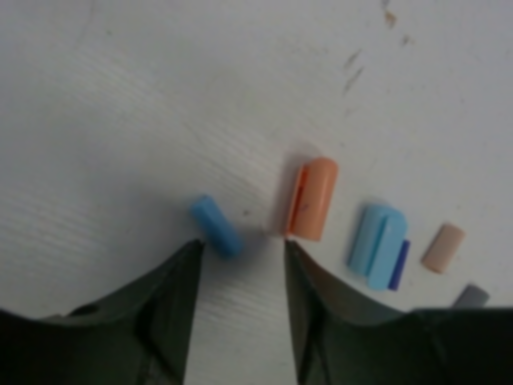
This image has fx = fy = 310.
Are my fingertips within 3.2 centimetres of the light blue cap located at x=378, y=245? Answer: no
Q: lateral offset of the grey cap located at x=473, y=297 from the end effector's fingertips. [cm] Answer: 15.0 centimetres right
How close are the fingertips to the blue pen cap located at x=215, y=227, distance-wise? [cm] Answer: 1.7 centimetres
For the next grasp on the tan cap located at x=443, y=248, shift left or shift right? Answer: right
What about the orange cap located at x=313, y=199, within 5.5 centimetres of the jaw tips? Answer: yes
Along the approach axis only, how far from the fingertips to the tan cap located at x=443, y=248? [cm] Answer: 2.2 centimetres
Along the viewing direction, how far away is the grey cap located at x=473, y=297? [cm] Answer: 20.6 centimetres
